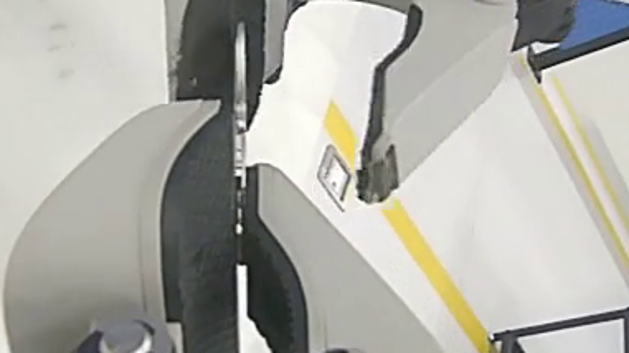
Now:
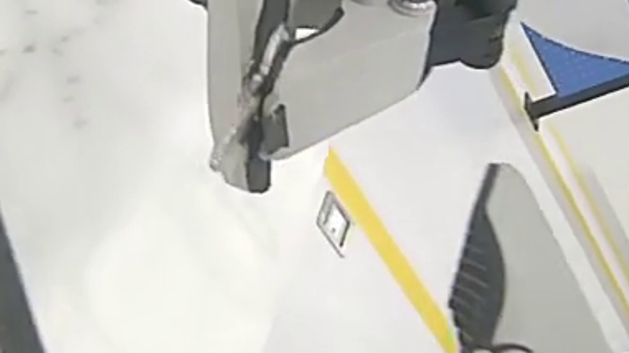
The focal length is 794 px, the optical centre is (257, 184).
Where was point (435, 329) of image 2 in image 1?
[435, 282]
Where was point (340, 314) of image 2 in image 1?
hidden
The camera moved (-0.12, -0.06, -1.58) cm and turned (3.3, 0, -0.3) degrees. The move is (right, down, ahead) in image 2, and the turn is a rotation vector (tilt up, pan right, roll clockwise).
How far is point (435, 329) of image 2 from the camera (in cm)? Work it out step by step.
Match in image 1: (435, 282)
Lens distortion: small
Corrected for the turn = (435, 282) rotated by (-3.3, 0, 0.3) degrees = (436, 330)
Disparity in x = 436 - 435 = 1 px, too small to triangulate
Depth ≈ 257.8 cm
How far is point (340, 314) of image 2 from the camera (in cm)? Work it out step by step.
Match in image 1: hidden, so can't triangulate
Depth ≈ 211.2 cm
